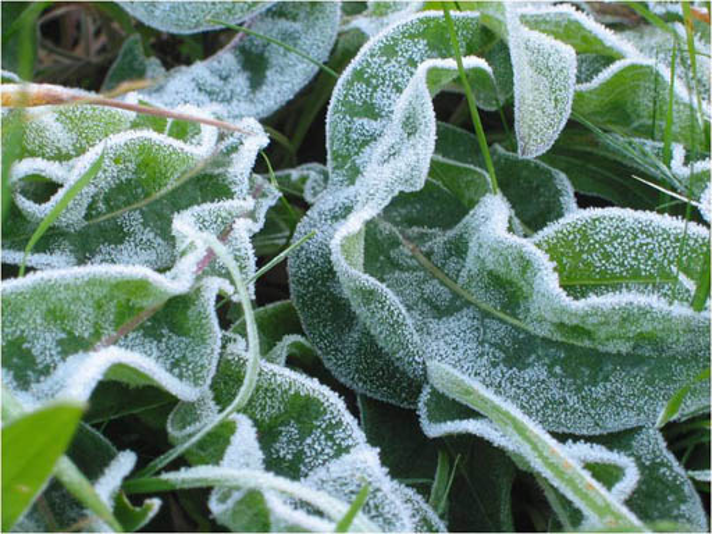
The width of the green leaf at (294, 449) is 42 millimetres.
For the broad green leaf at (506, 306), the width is 52 millimetres.
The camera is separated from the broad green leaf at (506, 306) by 406 millimetres.
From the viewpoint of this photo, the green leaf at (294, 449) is 375 millimetres away.
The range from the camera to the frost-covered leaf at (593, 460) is 369 millimetres.
